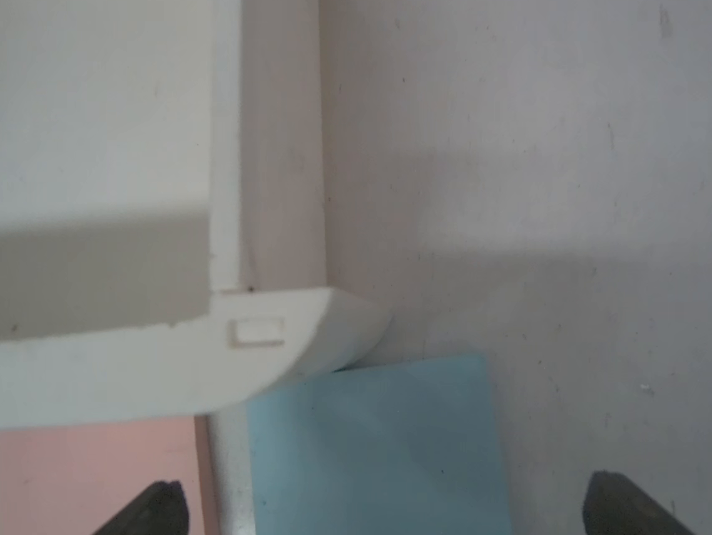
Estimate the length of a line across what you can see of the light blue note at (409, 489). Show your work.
Real size ≈ 7.8 cm
Edge pixels: (253, 501), (507, 482)
Size in the image = √((507 − 253)² + (501 − 482)²) = 255 px
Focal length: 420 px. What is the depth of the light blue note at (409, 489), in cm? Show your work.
Distance = focal length × real size / size in the image = 420 × 7.8 / 255 = 12.8 cm
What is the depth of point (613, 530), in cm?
7.9
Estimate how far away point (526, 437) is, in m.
0.124
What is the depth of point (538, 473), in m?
0.122
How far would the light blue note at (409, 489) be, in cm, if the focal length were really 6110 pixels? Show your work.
Distance = focal length × real size / size in the image = 6110 × 7.8 / 255 = 186.9 cm
